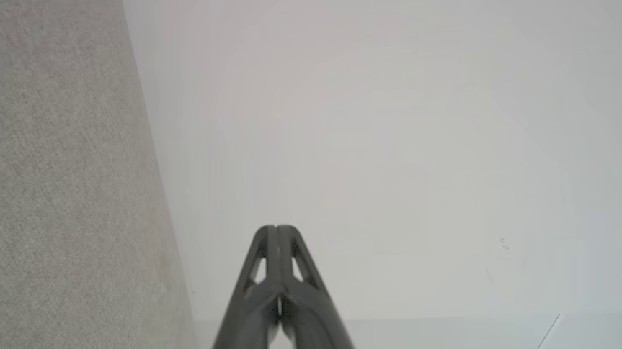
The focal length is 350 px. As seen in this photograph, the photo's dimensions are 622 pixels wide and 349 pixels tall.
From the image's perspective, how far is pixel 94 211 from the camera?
0.25 metres

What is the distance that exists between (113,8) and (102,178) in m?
0.15

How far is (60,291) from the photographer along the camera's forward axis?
0.21m

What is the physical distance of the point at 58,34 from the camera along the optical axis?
0.703ft

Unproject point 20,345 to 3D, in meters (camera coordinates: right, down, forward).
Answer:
(-0.157, 0.093, 0.174)

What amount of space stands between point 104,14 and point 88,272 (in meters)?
0.20

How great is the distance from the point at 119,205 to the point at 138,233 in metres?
0.05

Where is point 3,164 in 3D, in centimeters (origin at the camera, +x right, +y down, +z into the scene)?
(-15.7, -0.5, 16.6)

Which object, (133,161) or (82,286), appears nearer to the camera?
(82,286)

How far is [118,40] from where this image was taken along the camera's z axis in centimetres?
30.1

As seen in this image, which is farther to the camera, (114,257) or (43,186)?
(114,257)

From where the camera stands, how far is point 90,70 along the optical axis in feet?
0.82

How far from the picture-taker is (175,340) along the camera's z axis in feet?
1.41

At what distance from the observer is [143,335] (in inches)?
12.92

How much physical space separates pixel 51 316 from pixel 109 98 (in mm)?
170

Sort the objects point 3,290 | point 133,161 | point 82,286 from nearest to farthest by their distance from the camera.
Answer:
point 3,290
point 82,286
point 133,161

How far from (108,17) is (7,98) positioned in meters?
0.15

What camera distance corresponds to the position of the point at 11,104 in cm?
17.3

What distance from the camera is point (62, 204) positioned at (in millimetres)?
212

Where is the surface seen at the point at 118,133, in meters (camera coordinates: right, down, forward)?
(-0.165, -0.036, 0.292)

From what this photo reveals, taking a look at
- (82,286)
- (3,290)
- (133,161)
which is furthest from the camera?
(133,161)

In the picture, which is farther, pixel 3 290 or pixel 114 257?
pixel 114 257
